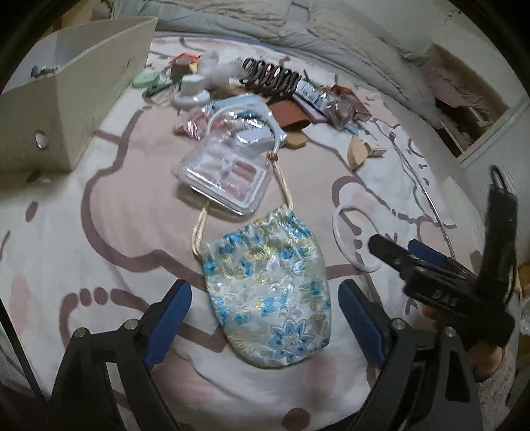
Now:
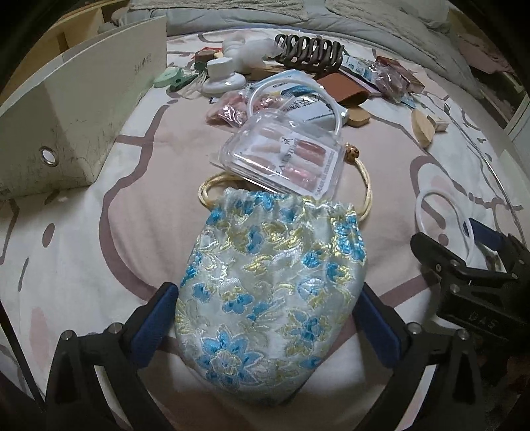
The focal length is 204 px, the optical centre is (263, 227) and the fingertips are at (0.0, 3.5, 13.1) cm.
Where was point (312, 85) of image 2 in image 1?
[262, 111]
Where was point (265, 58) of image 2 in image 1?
[232, 77]
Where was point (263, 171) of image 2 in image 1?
[207, 183]
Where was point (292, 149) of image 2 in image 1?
[231, 167]
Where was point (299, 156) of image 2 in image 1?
[235, 173]
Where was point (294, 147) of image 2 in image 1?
[232, 166]
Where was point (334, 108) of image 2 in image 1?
[275, 133]
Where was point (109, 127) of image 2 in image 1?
[91, 121]
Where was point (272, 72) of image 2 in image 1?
[234, 93]
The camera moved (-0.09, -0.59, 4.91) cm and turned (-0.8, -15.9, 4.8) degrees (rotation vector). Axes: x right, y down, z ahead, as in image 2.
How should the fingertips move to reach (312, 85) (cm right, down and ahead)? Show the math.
In image 1: (262, 111)
Lens distortion: too large to triangulate
Depth ≈ 16.5 cm
Right of the camera ≈ 5.0 cm
Down from the camera ≈ -14.4 cm
Offset = (right, down, depth) − fingertips = (5.0, -14.4, 16.5) − (0.0, 3.5, 13.1) = (5.0, -17.9, 3.4) cm
Between the fingers? no
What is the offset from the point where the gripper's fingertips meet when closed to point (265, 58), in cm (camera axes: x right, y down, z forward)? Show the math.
In image 1: (232, 77)
Lens distortion: too large to triangulate
Depth ≈ 17.5 cm
Right of the camera ≈ 0.3 cm
Down from the camera ≈ -19.5 cm
Offset = (right, down, depth) − fingertips = (0.3, -19.5, 17.5) − (0.0, 3.5, 13.1) = (0.3, -23.0, 4.4) cm
Between the fingers? no
